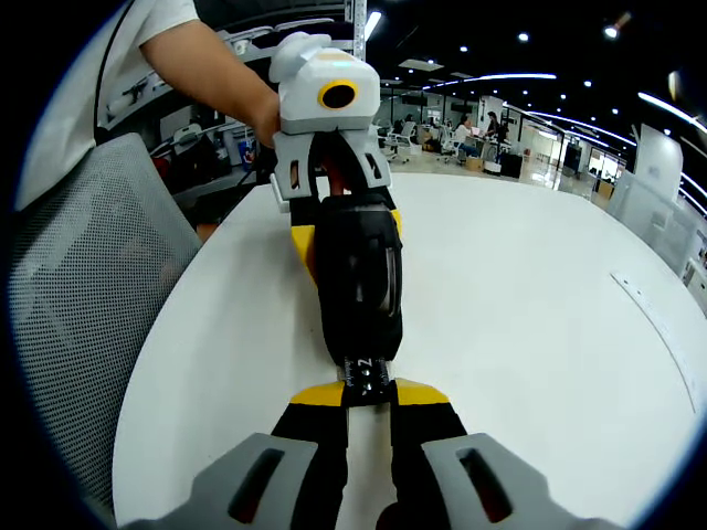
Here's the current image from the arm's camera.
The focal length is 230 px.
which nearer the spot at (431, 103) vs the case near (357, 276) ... the case near (357, 276)
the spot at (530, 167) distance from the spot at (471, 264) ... 564.5 cm
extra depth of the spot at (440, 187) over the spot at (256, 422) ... 33.4 cm
